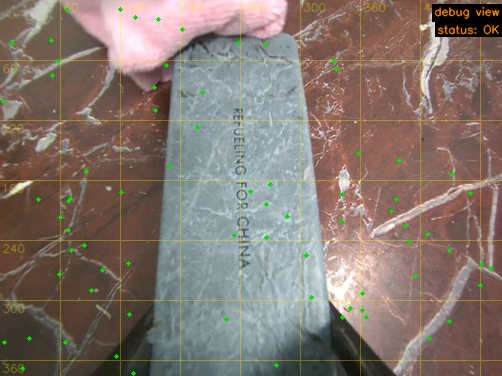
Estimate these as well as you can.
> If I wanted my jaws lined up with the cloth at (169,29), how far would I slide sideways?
left 35 millimeters
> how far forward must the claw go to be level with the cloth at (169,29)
59 millimeters
